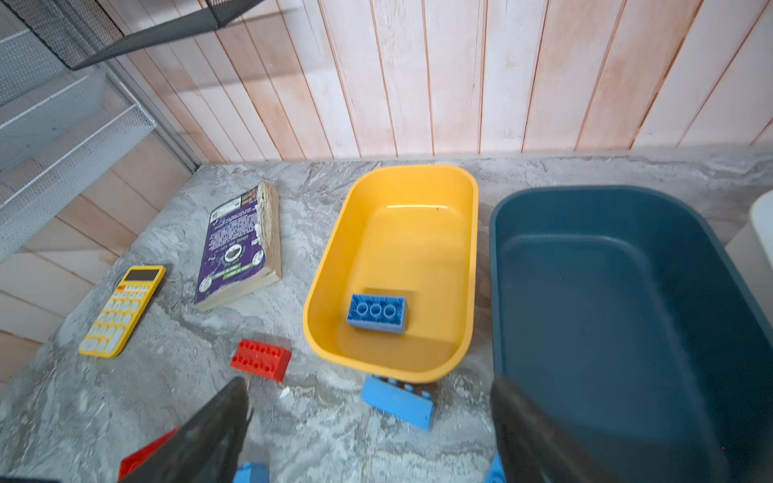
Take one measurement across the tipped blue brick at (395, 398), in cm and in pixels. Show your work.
Real span ≈ 6.3 cm
Edge pixels: (363, 385), (432, 414)
Apparent span = √((432 − 363)² + (414 − 385)²) = 75 px
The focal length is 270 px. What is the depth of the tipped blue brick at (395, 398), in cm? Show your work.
Depth = focal length × real span ÷ apparent span = 270 × 6.3 ÷ 75 = 22.7 cm
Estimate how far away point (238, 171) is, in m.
0.618
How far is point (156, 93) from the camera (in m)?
0.604
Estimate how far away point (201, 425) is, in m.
0.071
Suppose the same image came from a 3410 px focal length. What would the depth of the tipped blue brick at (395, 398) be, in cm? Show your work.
Depth = focal length × real span ÷ apparent span = 3410 × 6.3 ÷ 75 = 286.4 cm
